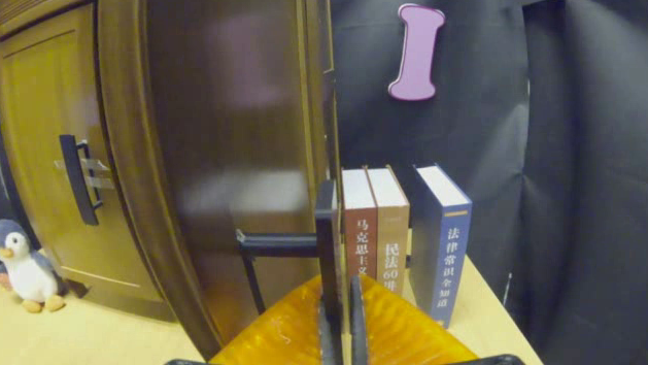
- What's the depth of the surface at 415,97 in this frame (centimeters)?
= 95.2
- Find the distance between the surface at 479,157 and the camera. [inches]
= 39.6
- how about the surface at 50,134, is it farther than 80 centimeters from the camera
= No.
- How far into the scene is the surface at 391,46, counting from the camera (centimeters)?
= 89.1
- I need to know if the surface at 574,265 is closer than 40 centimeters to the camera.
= No.
